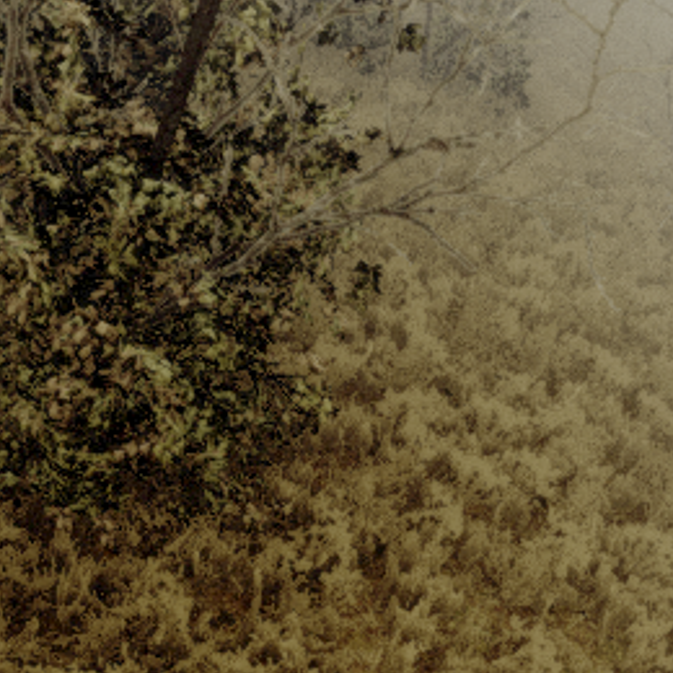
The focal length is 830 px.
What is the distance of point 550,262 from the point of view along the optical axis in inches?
394

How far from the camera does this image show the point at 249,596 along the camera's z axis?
6019 mm

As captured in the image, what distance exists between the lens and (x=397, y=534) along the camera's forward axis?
6.38m

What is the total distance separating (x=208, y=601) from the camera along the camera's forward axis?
591 centimetres

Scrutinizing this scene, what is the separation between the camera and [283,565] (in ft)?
19.4

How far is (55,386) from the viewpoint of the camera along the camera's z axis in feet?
14.9

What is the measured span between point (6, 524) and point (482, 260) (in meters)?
6.30

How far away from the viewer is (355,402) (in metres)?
8.00

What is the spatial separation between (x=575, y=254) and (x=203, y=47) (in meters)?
7.52

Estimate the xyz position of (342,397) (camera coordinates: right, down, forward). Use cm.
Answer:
(10, 60, 801)

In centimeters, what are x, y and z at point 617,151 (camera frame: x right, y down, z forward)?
(541, -352, 1545)

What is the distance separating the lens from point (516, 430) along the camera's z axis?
8.06 meters

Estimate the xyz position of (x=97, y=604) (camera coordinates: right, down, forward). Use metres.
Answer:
(-1.50, 1.73, 5.46)

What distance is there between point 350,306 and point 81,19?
600 cm

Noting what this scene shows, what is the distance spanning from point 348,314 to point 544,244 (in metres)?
3.76

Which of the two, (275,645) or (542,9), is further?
(542,9)

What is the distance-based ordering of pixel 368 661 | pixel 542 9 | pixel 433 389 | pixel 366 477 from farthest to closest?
pixel 542 9 > pixel 433 389 > pixel 366 477 > pixel 368 661

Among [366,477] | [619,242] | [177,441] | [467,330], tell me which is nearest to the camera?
[177,441]

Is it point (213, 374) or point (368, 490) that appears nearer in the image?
point (213, 374)

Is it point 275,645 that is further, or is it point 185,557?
point 185,557

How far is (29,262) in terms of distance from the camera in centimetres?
373

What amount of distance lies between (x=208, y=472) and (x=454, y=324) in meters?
3.97

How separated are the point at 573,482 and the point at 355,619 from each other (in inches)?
106
